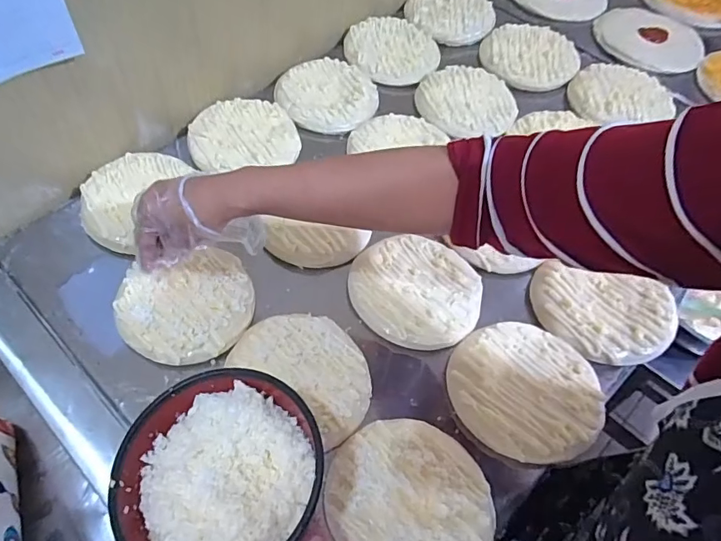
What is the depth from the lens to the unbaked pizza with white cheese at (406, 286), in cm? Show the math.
Edges: (347, 291), (482, 291)
Actual span parallel to the image plane ≈ 15.4 cm
Span in the image = 482 - 347 = 135 px
Focal length ≈ 480 px
Distance = focal length × actual span / span in the image = 480 × 15.4 / 135 = 54.8 cm
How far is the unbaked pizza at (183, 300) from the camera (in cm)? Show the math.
Edges: (112, 307), (255, 307)
Actual span parallel to the image plane ≈ 15.3 cm
Span in the image = 255 - 112 = 143 px
Distance = focal length × actual span / span in the image = 480 × 15.3 / 143 = 51.4 cm
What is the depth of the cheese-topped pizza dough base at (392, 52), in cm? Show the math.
Edges: (343, 52), (440, 52)
Actual span parallel to the image plane ≈ 15.3 cm
Span in the image = 440 - 343 = 97 px
Distance = focal length × actual span / span in the image = 480 × 15.3 / 97 = 75.7 cm
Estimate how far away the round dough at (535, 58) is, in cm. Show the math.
Edges: (478, 52), (580, 65)
Actual span parallel to the image plane ≈ 16.3 cm
Span in the image = √((580 - 478)² + (65 - 52)²) = 103 px
Distance = focal length × actual span / span in the image = 480 × 16.3 / 103 = 76.0 cm
